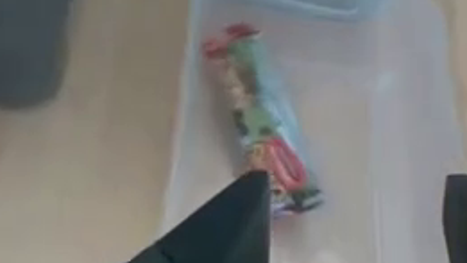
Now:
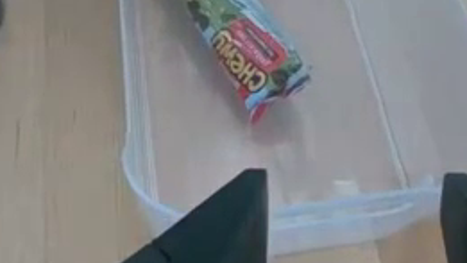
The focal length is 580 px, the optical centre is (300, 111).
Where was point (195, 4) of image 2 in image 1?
[240, 113]
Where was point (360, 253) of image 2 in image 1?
out of view
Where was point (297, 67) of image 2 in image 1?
[315, 192]
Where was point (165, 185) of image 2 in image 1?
out of view
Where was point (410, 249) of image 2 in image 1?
out of view
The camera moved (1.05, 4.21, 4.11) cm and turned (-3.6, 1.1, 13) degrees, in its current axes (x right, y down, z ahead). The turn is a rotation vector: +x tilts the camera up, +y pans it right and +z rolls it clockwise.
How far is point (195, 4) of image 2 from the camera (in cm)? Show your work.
Match in image 1: (240, 113)
Lens distortion: small
Without the rotation = (240, 113) rotated by (3.6, -1.1, -13) degrees = (227, 92)
Shift in y = 92 - 4 = 88 px
Pixels from centre = 92 - 111 = -19 px
Depth = (focal length * move down - pixels from centre * move ahead) / shift = (580 * 4.21 - (-19) * 4.11) / 88 = (2441.8 - (-78.09)) / 88 = 2519.89 / 88 = 28.6 cm
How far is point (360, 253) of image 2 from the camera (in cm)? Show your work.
Match in image 1: out of view, so can't triangulate
Estimated depth: about 26.4 cm
